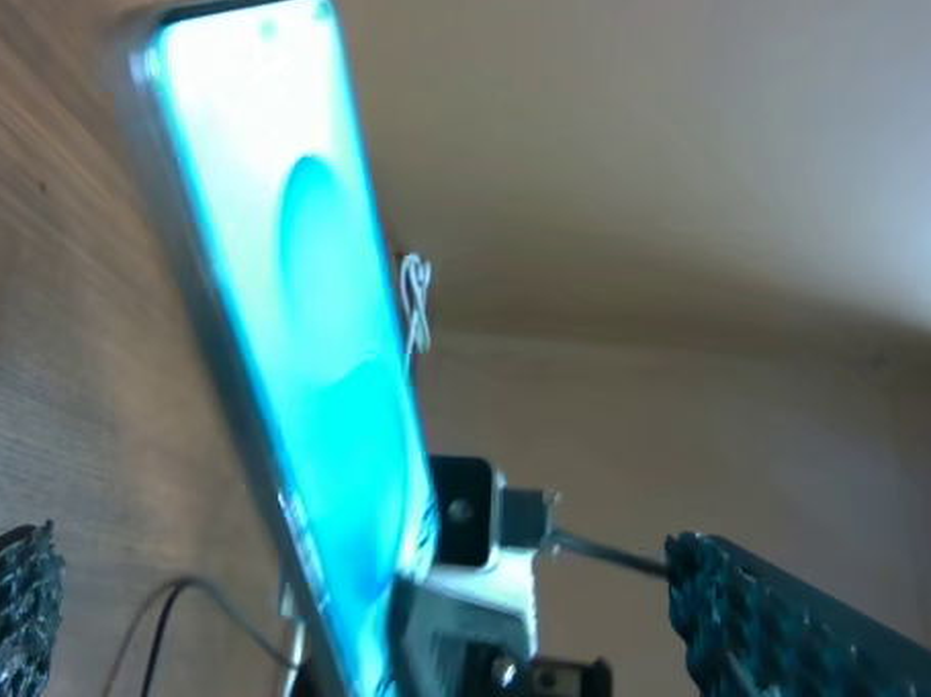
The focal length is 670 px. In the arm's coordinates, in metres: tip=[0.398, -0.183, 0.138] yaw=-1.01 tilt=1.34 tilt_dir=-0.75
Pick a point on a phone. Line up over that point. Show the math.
Phone: pixel (295, 309)
Going straight down, the gripper lands: left of the picture
Gap right in the picture ≈ 0.025 m
Gap up in the picture ≈ 0.032 m
Picture right, in the arm's axes = (cos(yaw), sin(yaw)) = (cos(-1.01), sin(-1.01)) = (0.532, -0.847)
Picture up, in the arm's axes = (-sin(yaw), cos(yaw)) = (0.847, 0.532)
Move = gap right × picture right + gap up × picture up = 0.025 × (0.532, -0.847) + 0.032 × (0.847, 0.532) = (0.040, -0.004) m
New position = tip + move = (0.398, -0.183) + (0.040, -0.004) = (0.438, -0.187) m
Length of the move = √(0.040² + (-0.004)²) = 0.040 m
Already lined up (within 0.02 m)? 0.040 ≥ 0.02, so no
